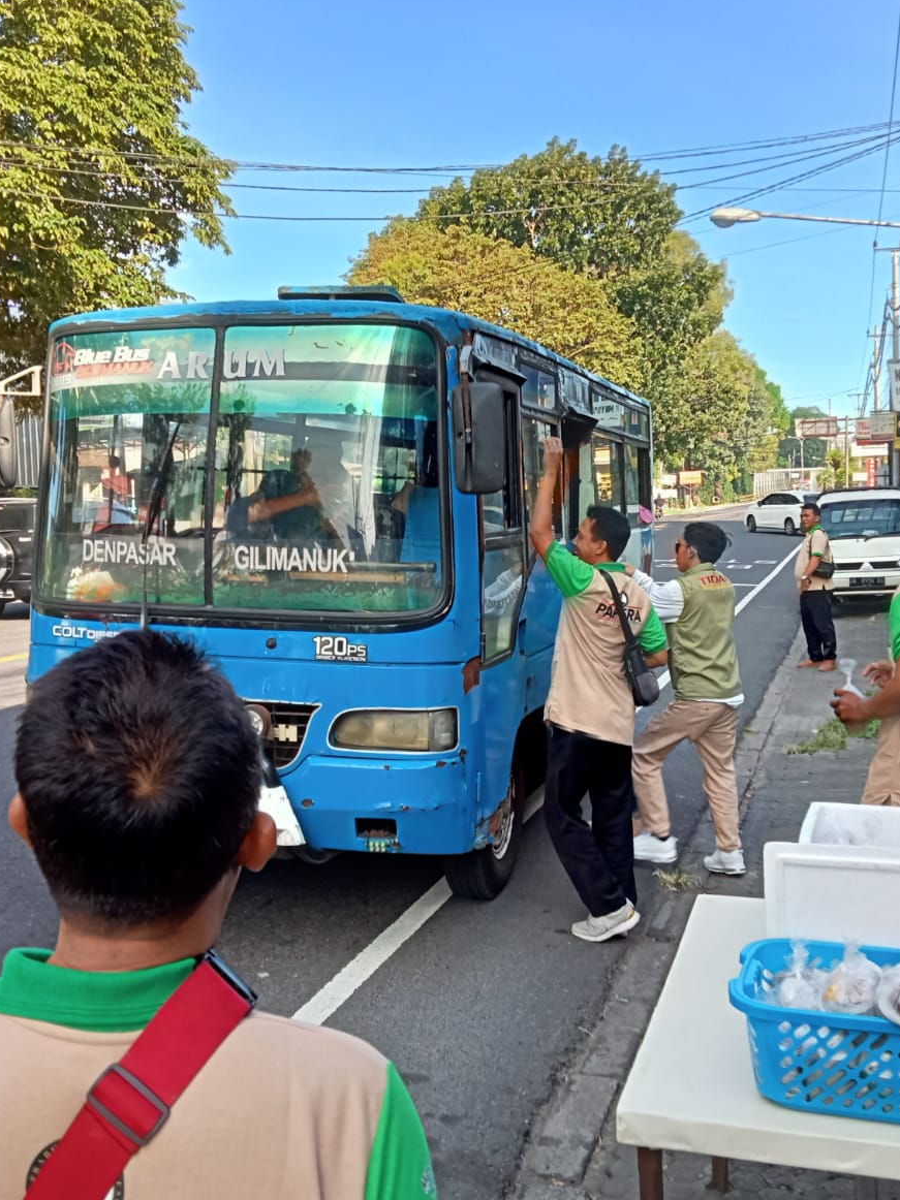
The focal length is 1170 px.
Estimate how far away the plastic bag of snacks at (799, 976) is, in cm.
231.4
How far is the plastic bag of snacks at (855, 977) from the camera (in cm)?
224.6
